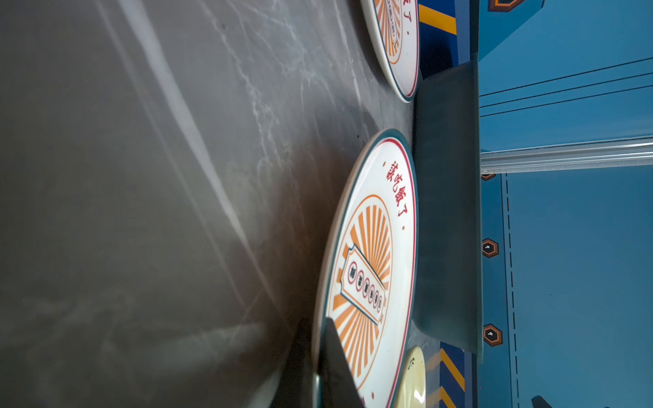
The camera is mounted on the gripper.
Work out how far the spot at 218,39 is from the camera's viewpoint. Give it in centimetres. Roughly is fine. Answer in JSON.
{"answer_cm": 7}

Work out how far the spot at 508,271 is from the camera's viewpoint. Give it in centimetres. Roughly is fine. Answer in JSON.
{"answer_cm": 61}

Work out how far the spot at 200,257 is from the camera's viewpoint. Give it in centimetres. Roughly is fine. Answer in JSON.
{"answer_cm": 7}

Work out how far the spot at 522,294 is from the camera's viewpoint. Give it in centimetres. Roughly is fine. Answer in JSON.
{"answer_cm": 58}

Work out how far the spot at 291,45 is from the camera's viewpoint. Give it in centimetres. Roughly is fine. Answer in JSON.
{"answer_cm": 10}

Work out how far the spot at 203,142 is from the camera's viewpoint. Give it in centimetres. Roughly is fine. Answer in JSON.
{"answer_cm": 7}

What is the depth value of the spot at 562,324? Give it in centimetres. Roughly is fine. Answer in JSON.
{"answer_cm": 54}

